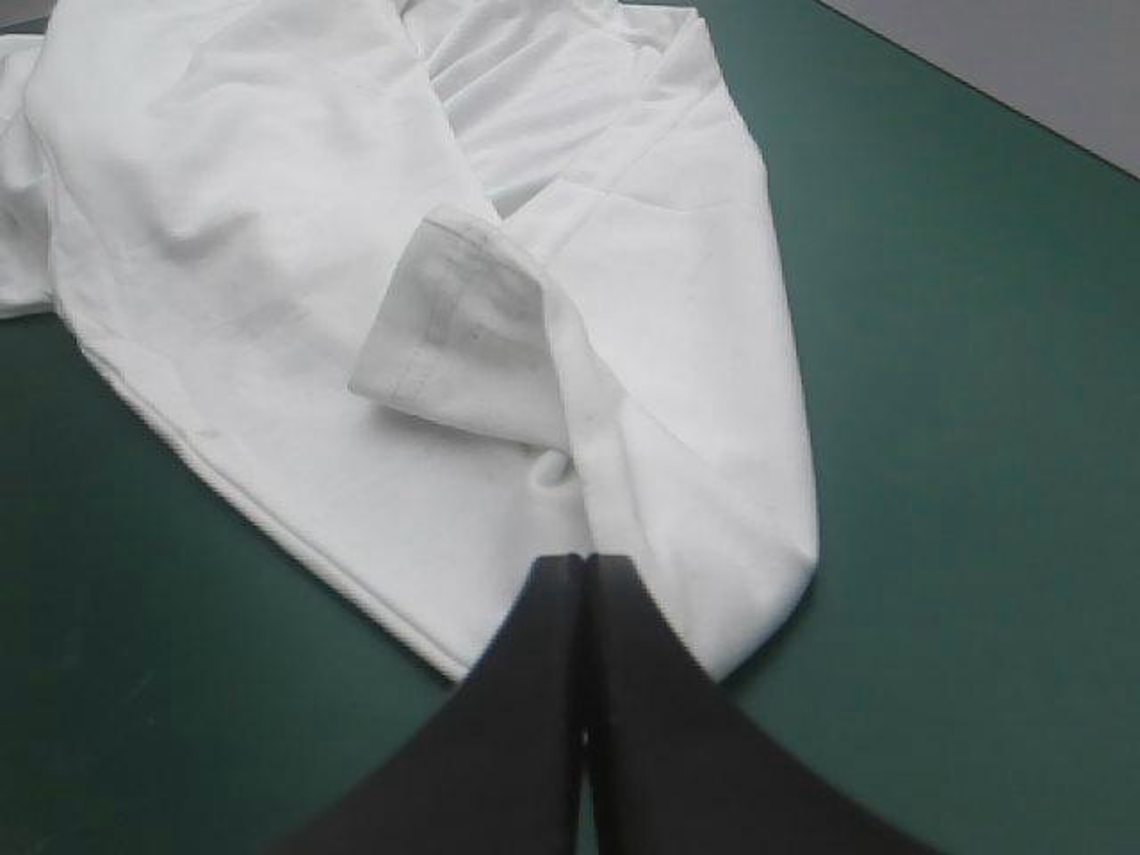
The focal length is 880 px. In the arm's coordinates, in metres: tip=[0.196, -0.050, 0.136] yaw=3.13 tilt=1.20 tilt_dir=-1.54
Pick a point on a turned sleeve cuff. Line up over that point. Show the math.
Turned sleeve cuff: at (446, 321)
Where the gripper would land: (612, 827)
Gap right in the picture: about -0.043 m
Gap up in the picture: about 0.134 m
Picture right, in the arm's axes = (cos(yaw), sin(yaw)) = (cos(3.13), sin(3.13)) = (-1.000, 0.012)
Picture up, in the arm's axes = (-sin(yaw), cos(yaw)) = (-0.012, -1.000)
Move = gap right * picture right + gap up * picture up = -0.043 * (-1.000, 0.012) + 0.134 * (-0.012, -1.000) = (0.041, -0.135) m
New position = tip + move = (0.196, -0.050) + (0.041, -0.135) = (0.237, -0.185) m
Distance to move = sqrt(0.041^2 + (-0.135)^2) = 0.141 m
Lined up already (within 0.02 m)? 0.141 >= 0.02, so no
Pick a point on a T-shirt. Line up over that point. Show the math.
T-shirt: at (358, 230)
Where the gripper would land: (612, 827)
Gap right in the picture: about -0.080 m
Gap up in the picture: about 0.193 m
Picture right, in the arm's axes = (cos(yaw), sin(yaw)) = (cos(3.13), sin(3.13)) = (-1.000, 0.012)
Picture up, in the arm's axes = (-sin(yaw), cos(yaw)) = (-0.012, -1.000)
Move = gap right * picture right + gap up * picture up = -0.080 * (-1.000, 0.012) + 0.193 * (-0.012, -1.000) = (0.078, -0.194) m
New position = tip + move = (0.196, -0.050) + (0.078, -0.194) = (0.274, -0.244) m
Distance to move = sqrt(0.078^2 + (-0.194)^2) = 0.209 m
Lined up already (within 0.02 m)? 0.209 >= 0.02, so no
